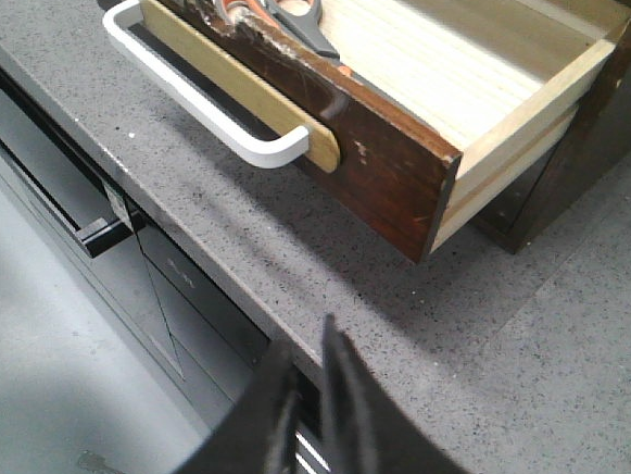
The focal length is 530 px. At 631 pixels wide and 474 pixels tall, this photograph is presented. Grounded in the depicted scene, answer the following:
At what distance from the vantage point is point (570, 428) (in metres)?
0.340

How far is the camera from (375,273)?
405mm

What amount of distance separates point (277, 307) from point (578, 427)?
207 mm

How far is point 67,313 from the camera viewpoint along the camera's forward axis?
1333 mm

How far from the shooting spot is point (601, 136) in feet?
1.135

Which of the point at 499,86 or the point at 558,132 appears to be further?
the point at 499,86

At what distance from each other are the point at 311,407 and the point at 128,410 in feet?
2.998

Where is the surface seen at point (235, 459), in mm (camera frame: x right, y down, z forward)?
(-11, 29, 71)

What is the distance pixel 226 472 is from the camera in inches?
2.65

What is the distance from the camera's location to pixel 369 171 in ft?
0.839

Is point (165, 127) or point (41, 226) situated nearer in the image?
point (165, 127)

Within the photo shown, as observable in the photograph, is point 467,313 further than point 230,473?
Yes

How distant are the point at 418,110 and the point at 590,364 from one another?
207mm

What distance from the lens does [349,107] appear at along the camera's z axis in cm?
23.9

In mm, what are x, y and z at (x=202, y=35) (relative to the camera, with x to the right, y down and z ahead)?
(-64, -114, 302)

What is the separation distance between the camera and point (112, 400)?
3.981 ft

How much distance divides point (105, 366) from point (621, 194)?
1147 millimetres

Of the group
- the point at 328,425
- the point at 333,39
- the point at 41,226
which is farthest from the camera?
the point at 41,226

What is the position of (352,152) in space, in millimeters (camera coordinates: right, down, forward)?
(18, -41, 259)

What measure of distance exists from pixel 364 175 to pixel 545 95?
3.75 inches

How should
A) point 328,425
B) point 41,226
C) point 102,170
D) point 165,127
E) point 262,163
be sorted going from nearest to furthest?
1. point 328,425
2. point 262,163
3. point 165,127
4. point 102,170
5. point 41,226

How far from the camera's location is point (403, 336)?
1.230ft

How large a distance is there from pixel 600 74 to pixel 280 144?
17.6cm
